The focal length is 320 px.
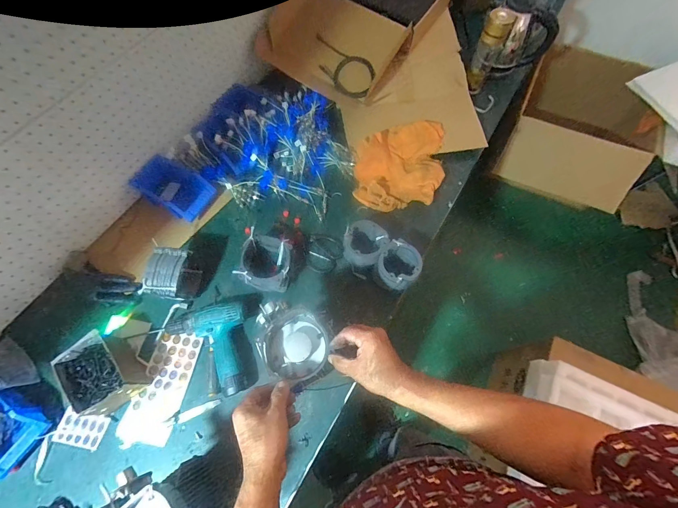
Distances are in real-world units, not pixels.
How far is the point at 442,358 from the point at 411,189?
2.892 feet

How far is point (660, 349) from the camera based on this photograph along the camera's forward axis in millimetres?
1374

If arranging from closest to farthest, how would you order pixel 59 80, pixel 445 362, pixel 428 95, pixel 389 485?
pixel 389 485, pixel 59 80, pixel 428 95, pixel 445 362

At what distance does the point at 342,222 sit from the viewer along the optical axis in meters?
0.865

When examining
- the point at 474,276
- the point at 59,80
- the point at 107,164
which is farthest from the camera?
the point at 474,276

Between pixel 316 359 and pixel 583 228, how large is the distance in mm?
1685

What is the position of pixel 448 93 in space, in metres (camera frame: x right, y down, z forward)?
(0.347, -0.506, 0.997)

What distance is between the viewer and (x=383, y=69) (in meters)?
0.925

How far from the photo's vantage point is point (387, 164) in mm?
884

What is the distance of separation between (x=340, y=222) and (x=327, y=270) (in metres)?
0.145

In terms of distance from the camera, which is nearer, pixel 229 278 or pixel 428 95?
pixel 229 278

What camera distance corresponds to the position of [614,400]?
2.706 ft

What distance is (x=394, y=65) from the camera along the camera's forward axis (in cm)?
97.8

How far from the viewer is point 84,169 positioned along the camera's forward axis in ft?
2.402

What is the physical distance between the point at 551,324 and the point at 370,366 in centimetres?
141.3

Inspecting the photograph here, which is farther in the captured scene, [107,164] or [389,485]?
[107,164]

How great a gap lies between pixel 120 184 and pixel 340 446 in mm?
1150

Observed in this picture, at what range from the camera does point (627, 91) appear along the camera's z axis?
1.448 metres

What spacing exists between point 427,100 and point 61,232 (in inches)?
42.09

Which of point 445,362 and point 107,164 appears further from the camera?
point 445,362

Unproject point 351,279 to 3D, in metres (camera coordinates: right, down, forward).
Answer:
(0.032, 0.065, 0.810)

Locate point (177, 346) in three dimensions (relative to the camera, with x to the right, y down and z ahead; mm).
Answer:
(-377, 215, 735)

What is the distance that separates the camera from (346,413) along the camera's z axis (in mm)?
1235
